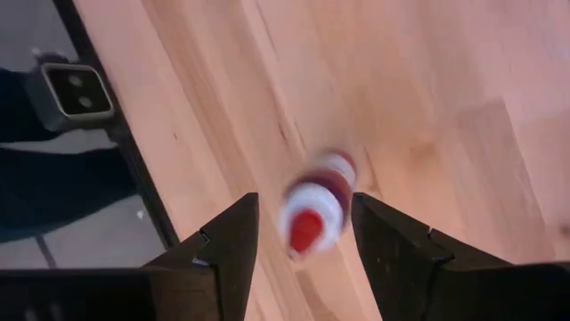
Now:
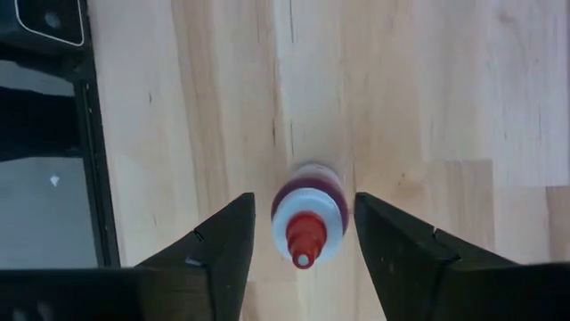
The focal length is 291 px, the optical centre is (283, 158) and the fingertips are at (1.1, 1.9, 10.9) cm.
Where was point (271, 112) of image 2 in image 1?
[274, 116]
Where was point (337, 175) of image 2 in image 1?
[347, 157]
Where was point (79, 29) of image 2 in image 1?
[106, 99]
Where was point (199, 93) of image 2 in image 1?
[211, 117]
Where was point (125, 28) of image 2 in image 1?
[138, 84]
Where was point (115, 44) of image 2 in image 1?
[136, 99]
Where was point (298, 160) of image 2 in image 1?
[311, 150]
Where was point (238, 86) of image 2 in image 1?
[240, 101]
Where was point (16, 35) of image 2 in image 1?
[64, 123]
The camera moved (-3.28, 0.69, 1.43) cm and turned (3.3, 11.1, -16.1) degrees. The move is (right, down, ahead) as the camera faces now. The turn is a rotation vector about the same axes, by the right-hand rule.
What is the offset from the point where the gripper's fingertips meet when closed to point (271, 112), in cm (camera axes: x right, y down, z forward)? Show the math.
Match in image 1: (274, 116)
Lens distortion: small
With the camera's turn undone = (274, 116) rotated by (-3.3, -11.1, 16.1) degrees = (227, 123)
Shift in x = 227 - 271 = -44 px
Pixels from centre = 227 - 283 = -56 px
Depth = (focal length × move right - pixels from centre × move ahead) / shift = (291 × (-3.28) - (-56) × 1.43) / (-44) = (-954.48 - (-80.08)) / (-44) = -874.4 / (-44) = 19.9 cm
Right of the camera = (x - centre x) × depth / focal length = (271 - 283) × 19.9 / 291 = -0.8 cm
Down from the camera = (y - centre y) × depth / focal length = (112 - 158) × 19.9 / 291 = -3.1 cm
From the fingertips = (right, down, depth) - fingertips = (-0.8, -3.1, 19.9) - (1.1, 1.9, 10.9) = (-1.9, -5.0, 9.0) cm
Between the fingers? no
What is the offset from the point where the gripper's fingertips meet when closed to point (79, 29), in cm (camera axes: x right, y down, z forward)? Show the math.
Match in image 1: (106, 99)
Lens distortion: small
With the camera's turn undone = (106, 99) rotated by (-3.3, -11.1, 16.1) degrees = (48, 48)
Shift in x = 48 - 79 = -31 px
Pixels from centre = 48 - 283 = -235 px
Depth = (focal length × move right - pixels from centre × move ahead) / shift = (291 × (-3.28) - (-235) × 1.43) / (-31) = (-954.48 - (-336.05)) / (-31) = -618.43 / (-31) = 19.9 cm
Right of the camera ≈ -14.1 cm
Down from the camera ≈ -8.9 cm
From the fingertips = (right, down, depth) - fingertips = (-14.1, -8.9, 19.9) - (1.1, 1.9, 10.9) = (-15.2, -10.8, 9.0) cm
Between the fingers? no
